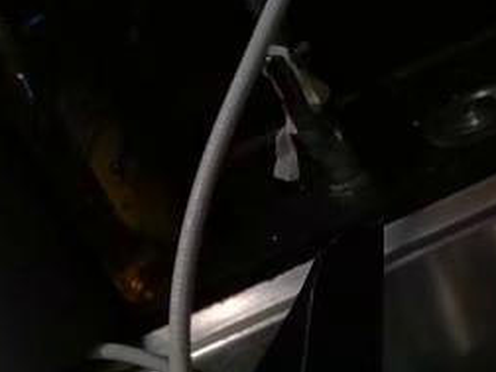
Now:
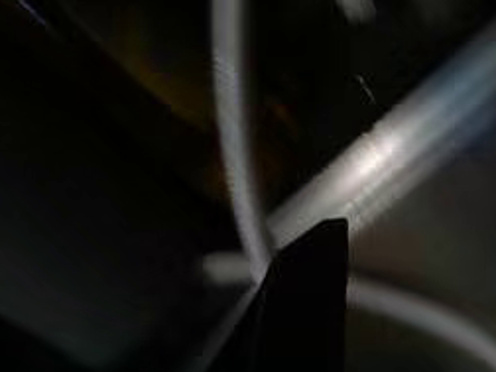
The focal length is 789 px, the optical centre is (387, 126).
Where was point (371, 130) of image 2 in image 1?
[271, 280]
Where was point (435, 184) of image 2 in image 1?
hidden
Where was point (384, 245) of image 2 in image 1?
[252, 366]
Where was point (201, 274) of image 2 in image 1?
[99, 354]
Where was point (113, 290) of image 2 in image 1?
[16, 344]
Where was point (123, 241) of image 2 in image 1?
[39, 305]
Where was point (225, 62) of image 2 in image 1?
[197, 199]
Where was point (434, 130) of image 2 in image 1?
hidden
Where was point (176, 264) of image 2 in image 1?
[74, 337]
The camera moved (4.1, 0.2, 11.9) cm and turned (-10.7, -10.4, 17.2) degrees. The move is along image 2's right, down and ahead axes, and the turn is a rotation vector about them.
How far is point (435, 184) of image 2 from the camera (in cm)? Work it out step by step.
Match in image 1: hidden, so can't triangulate
Estimated depth ≈ 37.6 cm
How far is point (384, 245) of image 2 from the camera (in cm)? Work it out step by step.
Match in image 1: (252, 366)
Lens distortion: small
With the camera's turn undone = (252, 366) rotated by (10.7, 10.4, -17.2) degrees = (449, 219)
Shift in x = 449 - 384 = 65 px
Pixels from centre = 449 - 387 = 62 px
Depth = (focal length · move right - pixels from centre · move ahead) / shift = (789 · 4.1 - 62 · 11.9) / 65 = (3234.9 - 737.8) / 65 = 2497.1 / 65 = 38.4 cm
